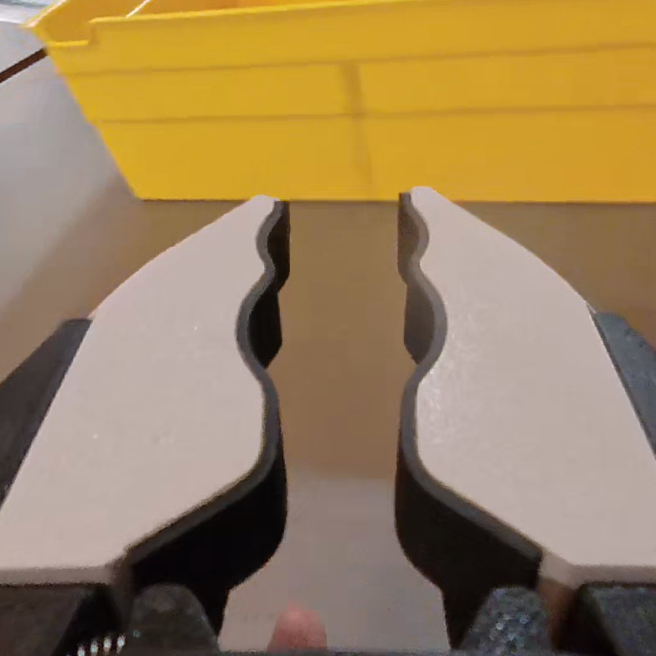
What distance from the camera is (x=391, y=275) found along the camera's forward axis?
0.931ft

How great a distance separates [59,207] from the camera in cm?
36.9

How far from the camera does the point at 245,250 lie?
4.21 inches

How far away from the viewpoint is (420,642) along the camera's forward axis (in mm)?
184

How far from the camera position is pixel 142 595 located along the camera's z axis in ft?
0.21

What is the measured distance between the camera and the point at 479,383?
8.4 centimetres

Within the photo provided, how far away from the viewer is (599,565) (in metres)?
0.07

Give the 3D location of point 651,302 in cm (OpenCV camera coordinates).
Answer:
(12.1, -1.1, 24.7)

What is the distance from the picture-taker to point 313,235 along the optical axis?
1.026ft

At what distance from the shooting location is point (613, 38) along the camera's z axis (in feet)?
0.74
